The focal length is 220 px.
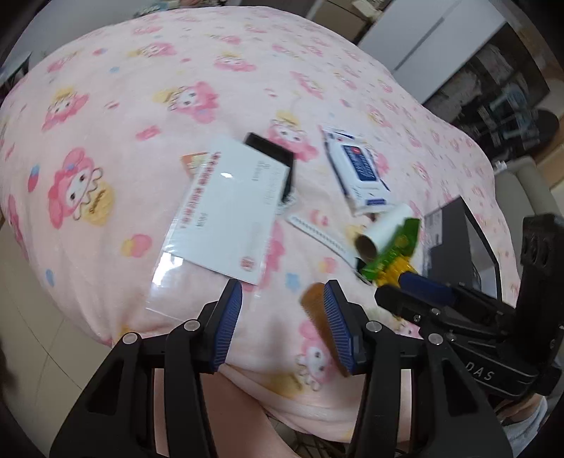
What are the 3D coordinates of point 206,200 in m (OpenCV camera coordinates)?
(-0.067, -0.028, 0.188)

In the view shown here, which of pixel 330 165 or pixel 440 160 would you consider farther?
pixel 440 160

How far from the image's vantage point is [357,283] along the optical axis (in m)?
0.253

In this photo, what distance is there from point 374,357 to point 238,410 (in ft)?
0.509

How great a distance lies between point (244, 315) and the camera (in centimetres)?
17.6

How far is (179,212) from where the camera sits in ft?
0.575

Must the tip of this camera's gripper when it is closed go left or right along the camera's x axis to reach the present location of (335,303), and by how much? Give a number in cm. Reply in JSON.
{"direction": "right", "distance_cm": 2.7}

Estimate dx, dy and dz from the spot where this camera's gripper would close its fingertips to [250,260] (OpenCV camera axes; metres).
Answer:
(-0.026, -0.009, 0.060)

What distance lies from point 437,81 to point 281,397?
85.99 inches

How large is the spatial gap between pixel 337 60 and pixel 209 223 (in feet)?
2.519

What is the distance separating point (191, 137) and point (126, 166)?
0.265ft

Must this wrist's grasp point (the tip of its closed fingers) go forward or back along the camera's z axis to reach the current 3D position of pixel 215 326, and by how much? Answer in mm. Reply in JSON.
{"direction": "back", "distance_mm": 55}

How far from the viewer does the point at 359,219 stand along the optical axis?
294 millimetres

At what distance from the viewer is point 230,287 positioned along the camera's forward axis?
0.105m

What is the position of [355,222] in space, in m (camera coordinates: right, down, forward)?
(0.104, -0.013, 0.289)

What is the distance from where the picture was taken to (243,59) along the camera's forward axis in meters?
0.327

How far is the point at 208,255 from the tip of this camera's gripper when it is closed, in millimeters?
76

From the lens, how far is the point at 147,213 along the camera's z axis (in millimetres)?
164

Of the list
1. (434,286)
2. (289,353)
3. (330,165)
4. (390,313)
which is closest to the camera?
(434,286)

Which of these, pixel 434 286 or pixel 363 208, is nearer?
pixel 434 286

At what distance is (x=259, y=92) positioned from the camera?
29.9 centimetres

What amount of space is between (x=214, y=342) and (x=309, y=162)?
0.861ft

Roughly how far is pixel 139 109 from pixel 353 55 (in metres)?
0.910

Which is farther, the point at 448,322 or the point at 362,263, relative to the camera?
the point at 362,263

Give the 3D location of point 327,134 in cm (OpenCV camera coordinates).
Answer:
(7.7, -15.8, 32.2)

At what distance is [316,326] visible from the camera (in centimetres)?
20.2

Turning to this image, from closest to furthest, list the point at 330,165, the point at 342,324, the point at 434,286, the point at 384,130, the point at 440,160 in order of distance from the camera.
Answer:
the point at 342,324 → the point at 434,286 → the point at 330,165 → the point at 384,130 → the point at 440,160
